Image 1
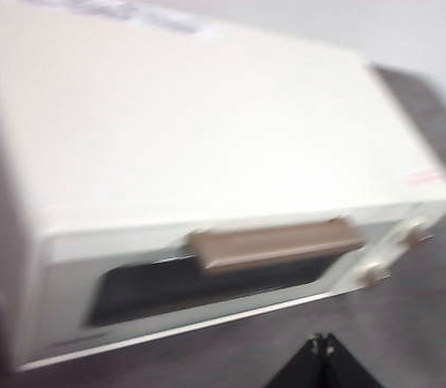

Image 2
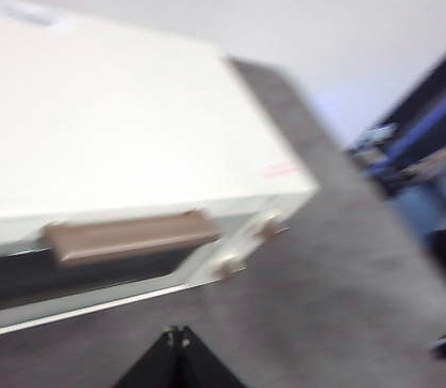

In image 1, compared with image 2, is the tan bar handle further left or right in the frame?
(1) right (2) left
(1)

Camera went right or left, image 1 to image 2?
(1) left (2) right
(2)

